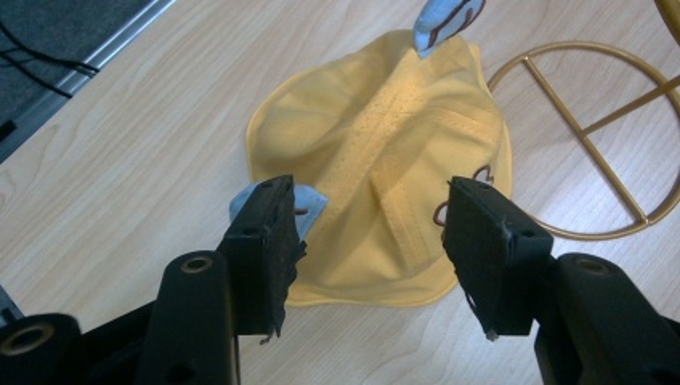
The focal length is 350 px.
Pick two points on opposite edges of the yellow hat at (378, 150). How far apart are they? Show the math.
Real size: about 17.2 cm
Edge pixels: (351, 55), (422, 304)
Size in pixels = sqrt((422 - 351)^2 + (304 - 55)^2) = 259 px
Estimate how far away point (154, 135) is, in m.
0.299
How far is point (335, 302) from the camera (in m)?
0.257
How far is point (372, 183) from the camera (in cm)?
17.1
